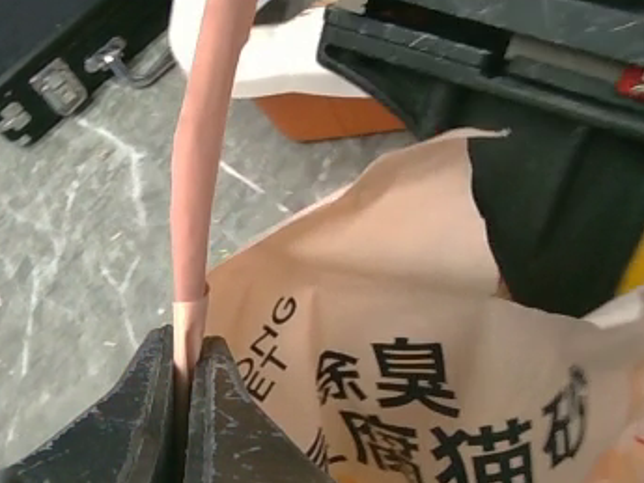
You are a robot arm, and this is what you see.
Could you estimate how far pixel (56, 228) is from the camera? 0.514 metres
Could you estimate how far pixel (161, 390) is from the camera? 0.105 metres
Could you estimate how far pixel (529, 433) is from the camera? 0.194 metres
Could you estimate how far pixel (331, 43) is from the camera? 0.209 metres
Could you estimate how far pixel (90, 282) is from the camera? 0.481 metres
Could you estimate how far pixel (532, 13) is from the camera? 0.184 metres
